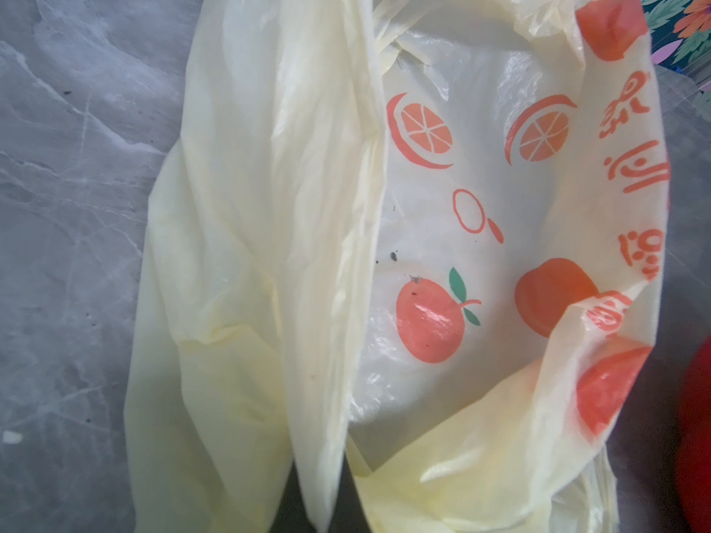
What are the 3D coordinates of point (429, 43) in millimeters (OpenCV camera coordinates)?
(49, -143, 214)

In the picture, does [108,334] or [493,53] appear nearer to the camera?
[108,334]

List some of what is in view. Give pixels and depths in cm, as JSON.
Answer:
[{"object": "bag", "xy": [445, 232], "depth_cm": 19.9}]

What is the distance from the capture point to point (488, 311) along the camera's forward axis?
192 mm

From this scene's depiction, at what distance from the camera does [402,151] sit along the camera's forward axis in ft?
0.677

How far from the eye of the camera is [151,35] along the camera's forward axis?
16.9cm

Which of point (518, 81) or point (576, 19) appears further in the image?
point (518, 81)

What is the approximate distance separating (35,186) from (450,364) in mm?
215

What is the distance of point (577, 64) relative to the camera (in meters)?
0.190

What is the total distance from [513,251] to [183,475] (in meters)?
0.217

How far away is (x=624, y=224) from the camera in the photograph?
0.160m

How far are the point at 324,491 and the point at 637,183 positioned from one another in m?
0.188

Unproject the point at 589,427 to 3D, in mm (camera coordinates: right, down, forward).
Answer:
(84, 55, 118)

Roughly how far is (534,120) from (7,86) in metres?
0.295

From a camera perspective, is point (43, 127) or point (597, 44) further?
point (597, 44)

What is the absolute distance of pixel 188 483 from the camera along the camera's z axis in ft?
0.338

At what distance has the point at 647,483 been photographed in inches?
7.68

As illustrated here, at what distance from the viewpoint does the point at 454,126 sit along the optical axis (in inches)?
8.80
